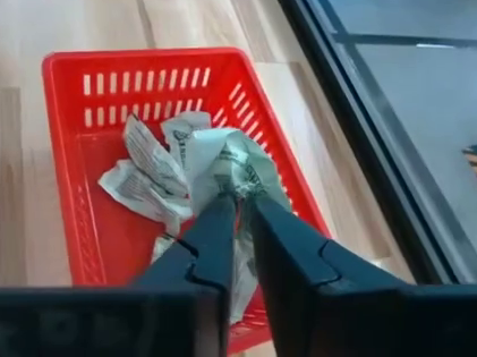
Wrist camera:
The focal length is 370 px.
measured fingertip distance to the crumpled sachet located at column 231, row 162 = 0.017m
